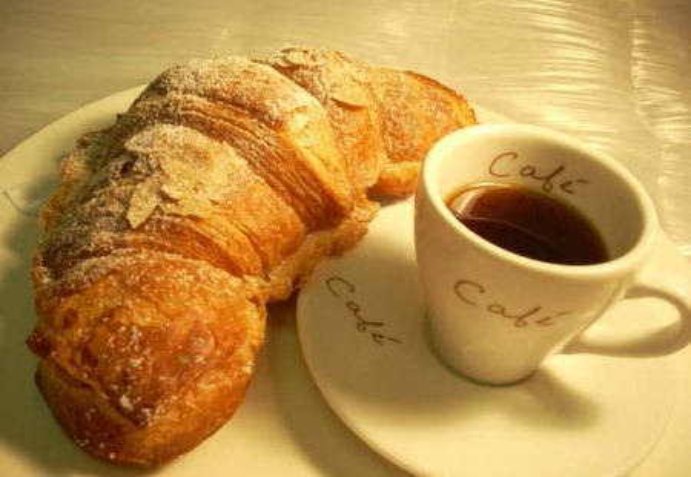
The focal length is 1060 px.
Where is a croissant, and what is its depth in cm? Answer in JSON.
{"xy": [209, 232], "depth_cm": 29.0}
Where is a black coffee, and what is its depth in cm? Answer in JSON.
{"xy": [528, 224], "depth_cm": 30.0}
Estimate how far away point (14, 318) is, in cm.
30.5
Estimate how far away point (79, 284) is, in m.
0.273
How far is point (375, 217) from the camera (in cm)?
34.3
